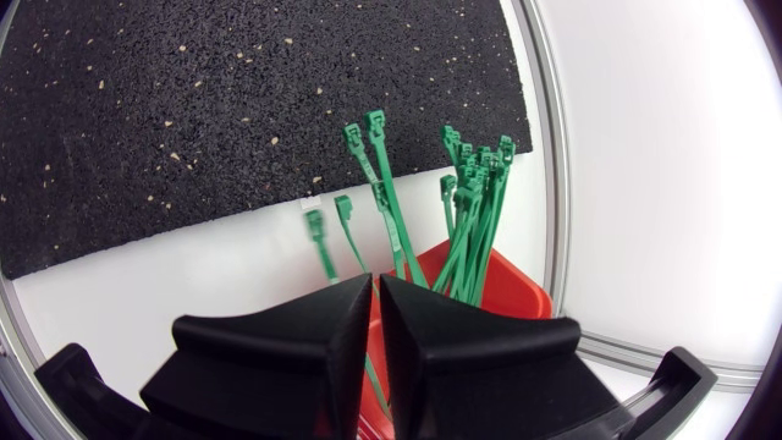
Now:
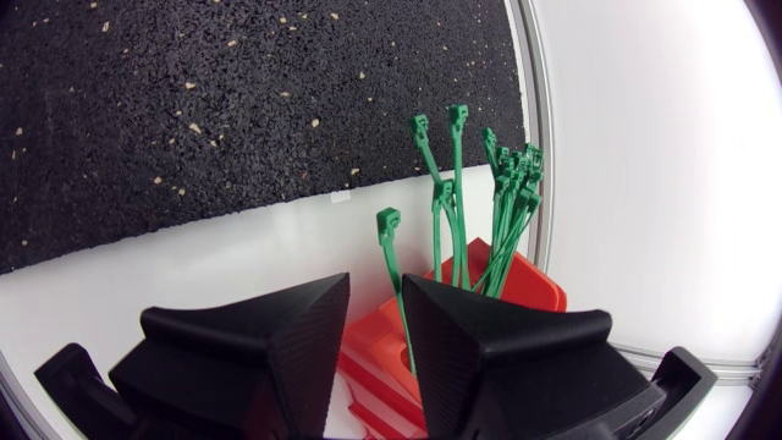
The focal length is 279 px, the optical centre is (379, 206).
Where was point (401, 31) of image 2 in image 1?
[362, 40]
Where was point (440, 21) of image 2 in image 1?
[410, 22]
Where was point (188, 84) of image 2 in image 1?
[167, 123]
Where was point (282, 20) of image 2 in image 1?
[239, 55]
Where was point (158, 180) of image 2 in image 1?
[150, 198]
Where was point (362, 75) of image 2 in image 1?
[319, 90]
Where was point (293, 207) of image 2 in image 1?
[268, 212]
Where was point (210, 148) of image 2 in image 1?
[187, 171]
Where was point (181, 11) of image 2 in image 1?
[156, 64]
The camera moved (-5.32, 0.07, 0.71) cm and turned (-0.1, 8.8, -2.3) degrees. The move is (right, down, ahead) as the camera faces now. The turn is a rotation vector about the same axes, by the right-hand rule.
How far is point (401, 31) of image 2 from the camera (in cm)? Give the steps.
Match in image 1: (362, 40)
Lens distortion: too large to triangulate
Estimated depth ~ 17.8 cm
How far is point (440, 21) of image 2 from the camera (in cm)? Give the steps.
Match in image 1: (410, 22)
Lens distortion: too large to triangulate
Estimated depth ~ 20.8 cm
